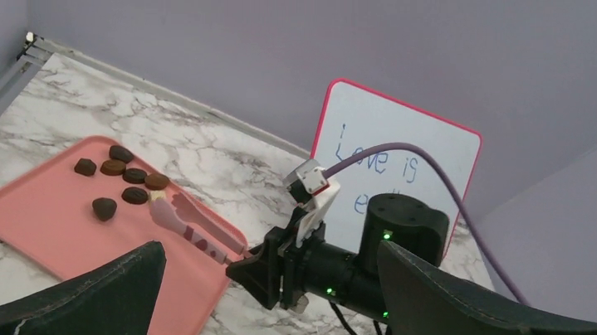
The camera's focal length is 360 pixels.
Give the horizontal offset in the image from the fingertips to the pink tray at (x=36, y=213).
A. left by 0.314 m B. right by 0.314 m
A. left by 0.314 m

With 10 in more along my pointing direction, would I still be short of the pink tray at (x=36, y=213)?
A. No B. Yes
A. No

